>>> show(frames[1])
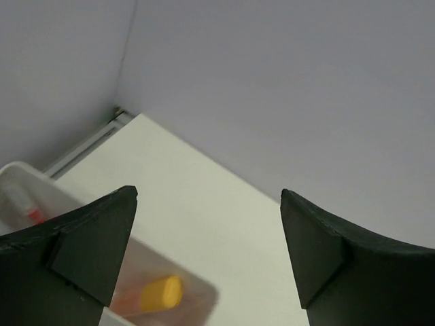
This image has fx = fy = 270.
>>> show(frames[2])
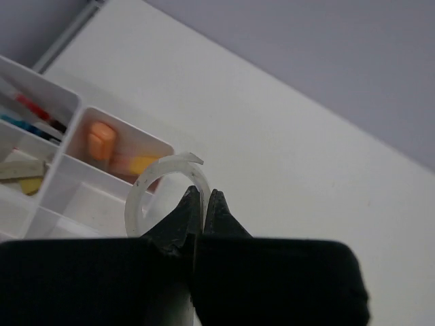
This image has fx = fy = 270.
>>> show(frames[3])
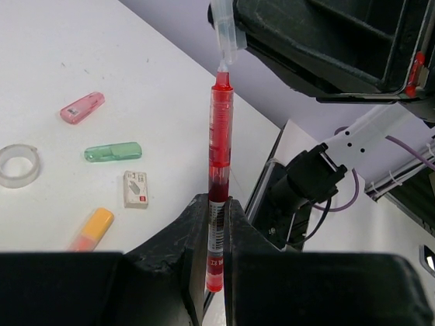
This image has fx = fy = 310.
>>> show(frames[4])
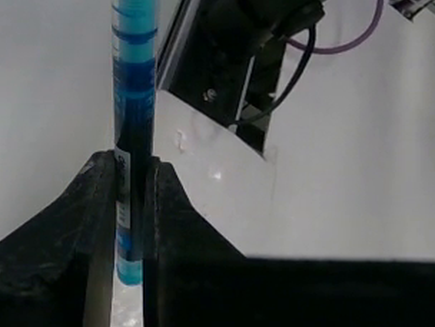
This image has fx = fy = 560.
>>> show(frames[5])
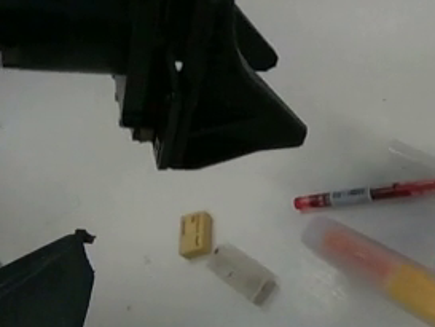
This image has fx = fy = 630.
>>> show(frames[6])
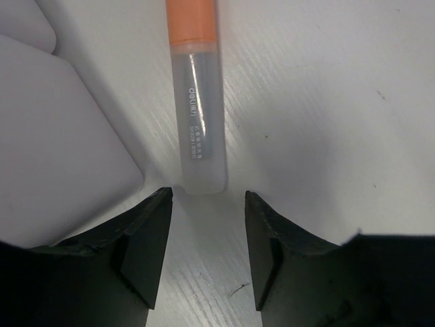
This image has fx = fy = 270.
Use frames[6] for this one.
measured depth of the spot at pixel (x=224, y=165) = 15.3 cm.
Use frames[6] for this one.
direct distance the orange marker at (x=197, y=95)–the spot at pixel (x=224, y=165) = 4.1 cm.
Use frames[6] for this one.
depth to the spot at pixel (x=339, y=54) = 13.7 cm.
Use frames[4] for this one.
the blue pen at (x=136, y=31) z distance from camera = 10.9 cm.
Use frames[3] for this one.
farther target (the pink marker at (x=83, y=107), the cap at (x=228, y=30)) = The pink marker.
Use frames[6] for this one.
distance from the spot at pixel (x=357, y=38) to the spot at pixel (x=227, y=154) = 9.0 cm.
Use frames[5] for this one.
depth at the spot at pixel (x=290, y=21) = 55.0 cm.
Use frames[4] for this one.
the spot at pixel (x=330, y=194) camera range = 59.2 cm.
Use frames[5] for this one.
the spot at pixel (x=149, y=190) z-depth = 54.3 cm.
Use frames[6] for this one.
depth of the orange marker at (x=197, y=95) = 14.0 cm.
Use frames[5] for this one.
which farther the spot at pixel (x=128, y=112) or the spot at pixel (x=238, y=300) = The spot at pixel (x=238, y=300).
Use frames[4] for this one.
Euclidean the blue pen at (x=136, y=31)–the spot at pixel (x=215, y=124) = 41.3 cm.
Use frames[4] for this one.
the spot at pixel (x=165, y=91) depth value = 49.9 cm.
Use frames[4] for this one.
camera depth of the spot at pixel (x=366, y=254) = 59.2 cm.
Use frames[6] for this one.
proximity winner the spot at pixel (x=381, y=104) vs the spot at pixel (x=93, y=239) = The spot at pixel (x=93, y=239).
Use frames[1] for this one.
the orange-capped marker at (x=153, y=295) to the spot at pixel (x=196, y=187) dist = 24.1 cm.
